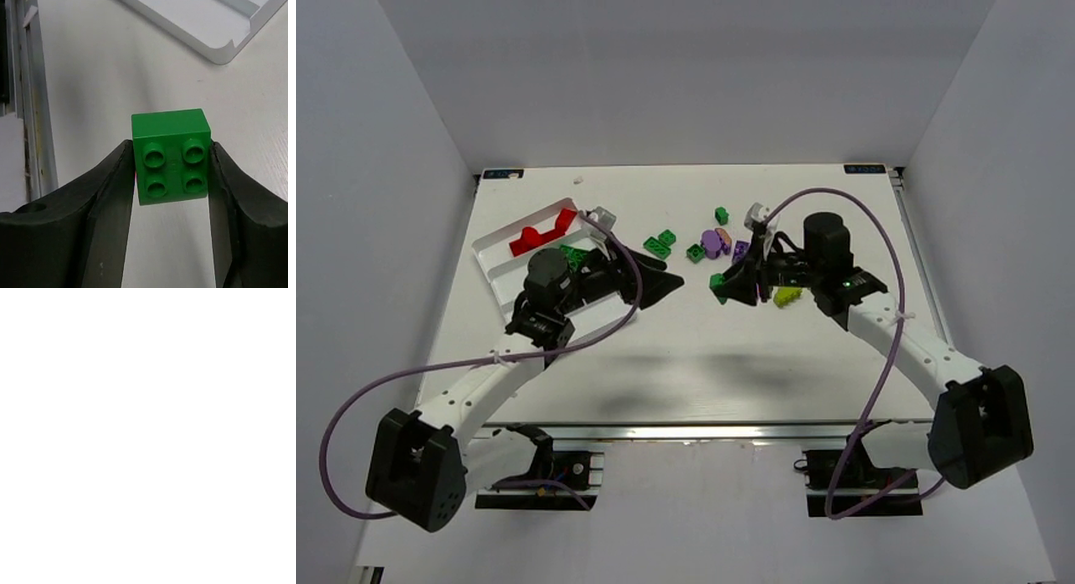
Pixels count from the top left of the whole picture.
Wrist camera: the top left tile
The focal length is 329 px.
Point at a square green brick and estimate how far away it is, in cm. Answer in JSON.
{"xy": [171, 155], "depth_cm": 13.5}
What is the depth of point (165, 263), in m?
0.33
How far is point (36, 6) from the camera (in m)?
0.54
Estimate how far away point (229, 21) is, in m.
0.43
